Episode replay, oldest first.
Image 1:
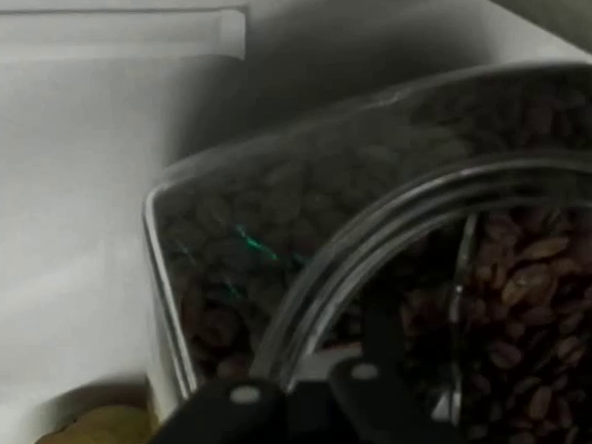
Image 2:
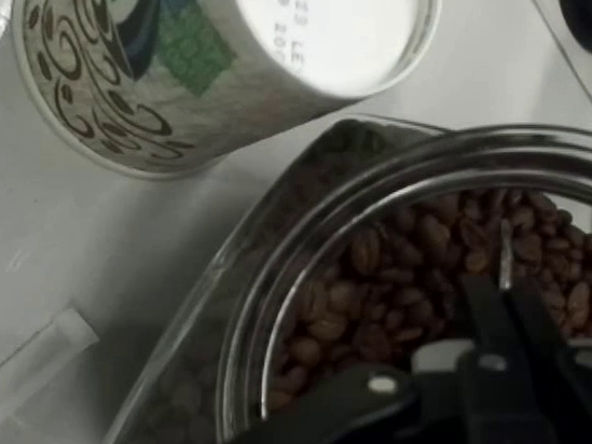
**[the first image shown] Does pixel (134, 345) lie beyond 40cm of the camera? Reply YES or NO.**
NO

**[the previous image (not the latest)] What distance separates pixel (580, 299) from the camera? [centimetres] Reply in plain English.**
Relative to the camera, pixel (580, 299) sits at a depth of 19.8cm.

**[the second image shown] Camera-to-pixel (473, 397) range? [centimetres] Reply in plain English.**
The photo places pixel (473, 397) at a depth of 11.4cm.

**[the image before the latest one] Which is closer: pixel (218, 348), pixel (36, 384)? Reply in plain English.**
Of pixel (218, 348) and pixel (36, 384), the one in front from the camera's view is pixel (218, 348).

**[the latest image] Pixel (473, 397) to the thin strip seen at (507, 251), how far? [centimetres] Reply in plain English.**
The segment joining pixel (473, 397) and the thin strip seen at (507, 251) has a length of 11.8cm.

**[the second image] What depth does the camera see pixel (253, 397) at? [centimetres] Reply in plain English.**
Pixel (253, 397) appears at a camera distance of 16.6cm.

